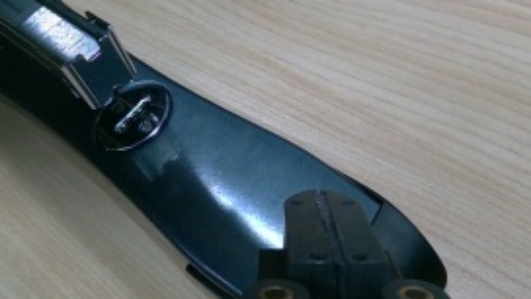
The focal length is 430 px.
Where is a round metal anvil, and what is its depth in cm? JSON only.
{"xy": [131, 118], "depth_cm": 13.6}
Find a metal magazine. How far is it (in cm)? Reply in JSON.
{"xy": [45, 28], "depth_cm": 12.0}
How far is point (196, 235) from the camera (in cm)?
12.4
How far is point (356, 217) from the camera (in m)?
0.086
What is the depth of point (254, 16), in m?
0.177
